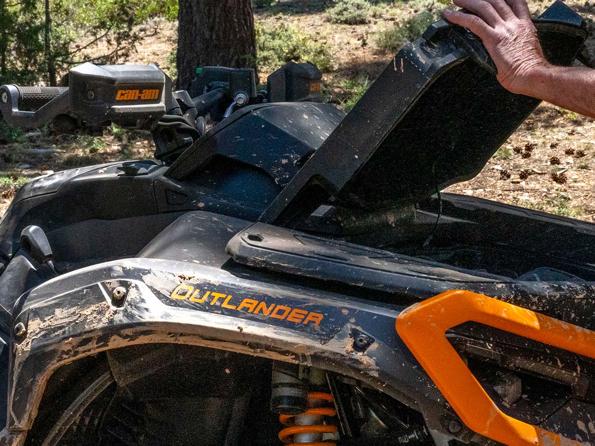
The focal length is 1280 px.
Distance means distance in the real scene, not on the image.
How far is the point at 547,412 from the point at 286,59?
38.2ft

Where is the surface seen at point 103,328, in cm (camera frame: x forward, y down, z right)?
(235, 19, -35)

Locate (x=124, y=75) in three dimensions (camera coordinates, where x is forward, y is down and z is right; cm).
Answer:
(306, -35, -40)

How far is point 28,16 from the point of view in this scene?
1230 cm

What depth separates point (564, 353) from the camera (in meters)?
2.34

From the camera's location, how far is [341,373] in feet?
7.41

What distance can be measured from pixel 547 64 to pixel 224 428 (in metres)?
1.00

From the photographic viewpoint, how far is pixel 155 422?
8.97ft

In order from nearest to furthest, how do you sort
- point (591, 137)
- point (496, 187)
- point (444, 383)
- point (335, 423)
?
point (444, 383)
point (335, 423)
point (496, 187)
point (591, 137)

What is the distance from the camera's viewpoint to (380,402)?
101 inches

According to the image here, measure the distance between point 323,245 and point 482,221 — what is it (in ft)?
2.48

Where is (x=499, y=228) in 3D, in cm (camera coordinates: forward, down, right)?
(316, 1, 50)

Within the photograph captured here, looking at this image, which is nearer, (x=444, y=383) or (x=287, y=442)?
(x=444, y=383)

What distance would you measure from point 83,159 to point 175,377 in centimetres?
820

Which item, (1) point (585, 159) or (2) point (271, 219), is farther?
(1) point (585, 159)

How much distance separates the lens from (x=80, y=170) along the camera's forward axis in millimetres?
3202

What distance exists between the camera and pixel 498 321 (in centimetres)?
225

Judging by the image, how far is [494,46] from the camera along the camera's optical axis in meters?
2.42

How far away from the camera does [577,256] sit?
3043mm

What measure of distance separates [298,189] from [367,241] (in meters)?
0.26

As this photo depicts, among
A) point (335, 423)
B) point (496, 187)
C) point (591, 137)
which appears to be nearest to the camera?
point (335, 423)

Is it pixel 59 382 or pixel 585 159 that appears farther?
pixel 585 159

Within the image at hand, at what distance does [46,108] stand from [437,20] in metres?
1.01
